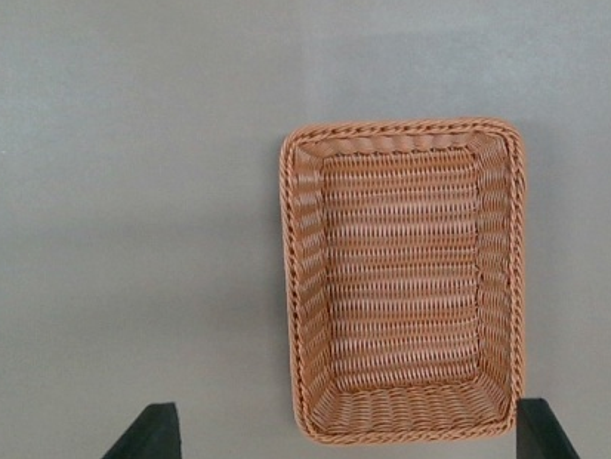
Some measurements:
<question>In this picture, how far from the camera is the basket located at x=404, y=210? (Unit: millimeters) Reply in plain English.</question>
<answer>Along the camera's viewing axis, the basket located at x=404, y=210 is 636 millimeters out.</answer>
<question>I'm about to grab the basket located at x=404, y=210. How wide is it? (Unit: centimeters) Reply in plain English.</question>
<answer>The width of the basket located at x=404, y=210 is 24.1 centimeters.</answer>
